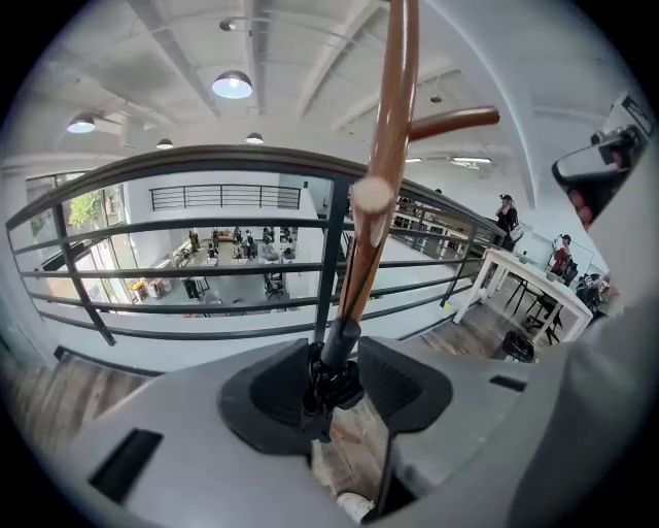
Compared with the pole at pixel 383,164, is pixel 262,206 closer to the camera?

no

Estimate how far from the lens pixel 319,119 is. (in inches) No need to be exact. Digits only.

170

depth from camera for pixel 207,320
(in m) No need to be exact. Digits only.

0.70

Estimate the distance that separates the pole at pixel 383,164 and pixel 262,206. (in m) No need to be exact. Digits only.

6.46

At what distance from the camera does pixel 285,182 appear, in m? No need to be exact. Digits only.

5.59

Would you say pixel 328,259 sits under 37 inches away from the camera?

yes

